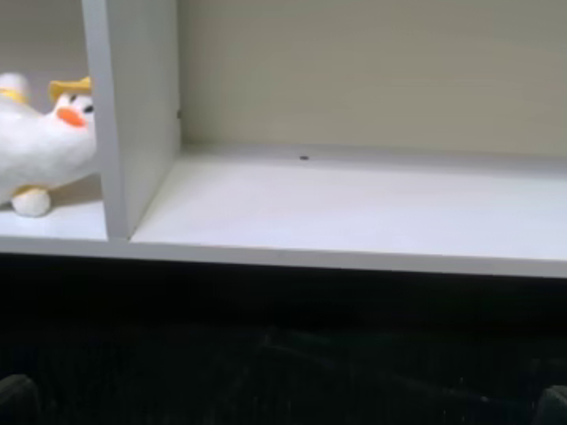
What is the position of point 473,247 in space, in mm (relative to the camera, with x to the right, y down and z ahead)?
(116, 21, 315)

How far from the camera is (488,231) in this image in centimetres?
33.4

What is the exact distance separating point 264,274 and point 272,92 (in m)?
0.159

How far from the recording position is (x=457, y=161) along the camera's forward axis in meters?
0.450

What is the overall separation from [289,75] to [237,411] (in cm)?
27.9

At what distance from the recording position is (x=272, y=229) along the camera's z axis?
1.070ft

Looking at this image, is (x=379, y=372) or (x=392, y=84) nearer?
(x=379, y=372)

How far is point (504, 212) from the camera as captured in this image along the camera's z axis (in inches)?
14.29

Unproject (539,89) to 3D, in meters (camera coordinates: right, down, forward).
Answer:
(0.222, -0.107, 0.448)

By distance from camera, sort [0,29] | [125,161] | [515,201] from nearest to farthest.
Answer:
1. [125,161]
2. [515,201]
3. [0,29]

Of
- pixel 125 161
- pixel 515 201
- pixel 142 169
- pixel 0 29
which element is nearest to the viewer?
pixel 125 161

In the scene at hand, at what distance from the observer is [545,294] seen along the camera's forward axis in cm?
43.2

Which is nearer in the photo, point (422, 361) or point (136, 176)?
point (136, 176)

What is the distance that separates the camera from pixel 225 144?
471 mm

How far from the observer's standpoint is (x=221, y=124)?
471 millimetres

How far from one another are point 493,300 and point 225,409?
24.2 cm

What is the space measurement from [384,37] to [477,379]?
27.9 centimetres

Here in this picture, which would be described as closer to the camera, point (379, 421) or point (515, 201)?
point (379, 421)

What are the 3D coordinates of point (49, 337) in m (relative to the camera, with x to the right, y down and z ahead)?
(-0.168, 0.090, 0.368)

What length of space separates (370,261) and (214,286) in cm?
16.9

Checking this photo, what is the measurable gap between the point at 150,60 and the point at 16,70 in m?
0.158

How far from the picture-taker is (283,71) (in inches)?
17.70

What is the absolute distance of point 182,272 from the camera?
0.451 metres
